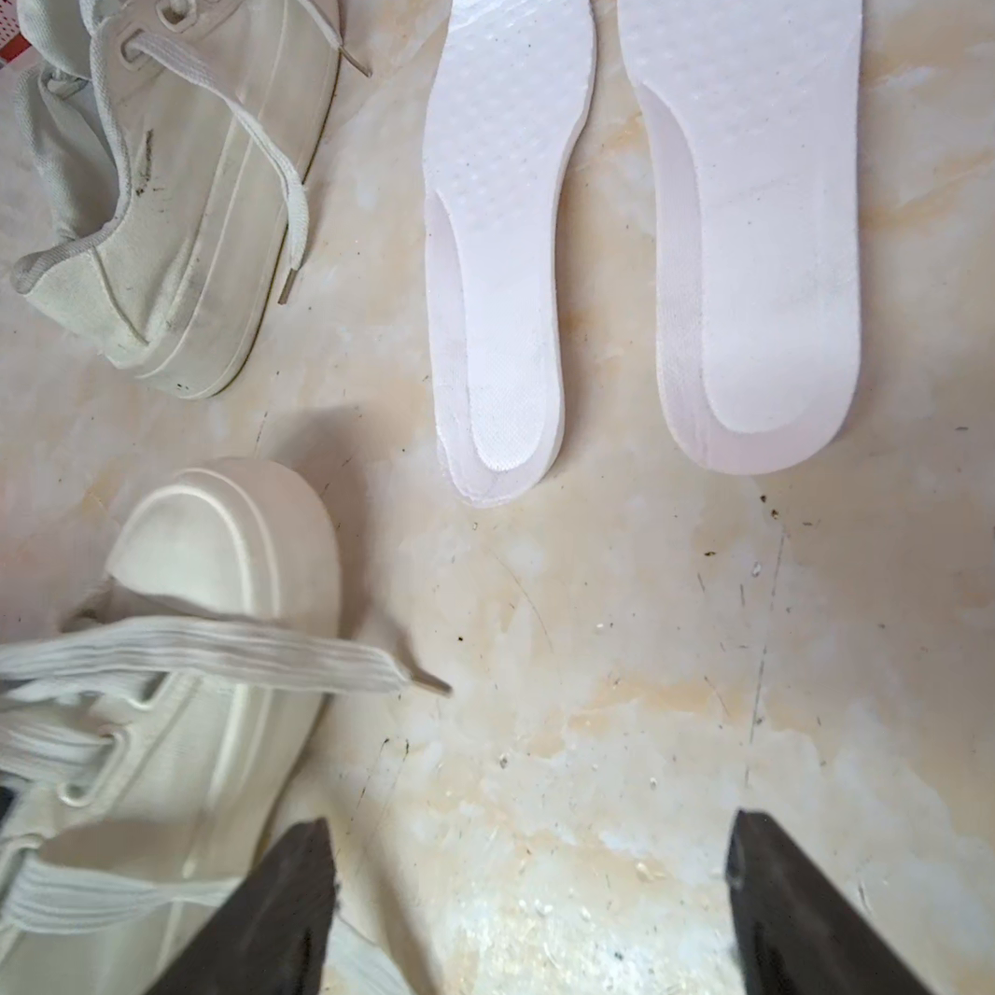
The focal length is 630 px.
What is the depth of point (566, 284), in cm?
24.7
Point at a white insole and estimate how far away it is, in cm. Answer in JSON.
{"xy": [742, 37], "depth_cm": 22.3}
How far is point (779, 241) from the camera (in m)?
0.198
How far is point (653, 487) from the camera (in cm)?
21.3
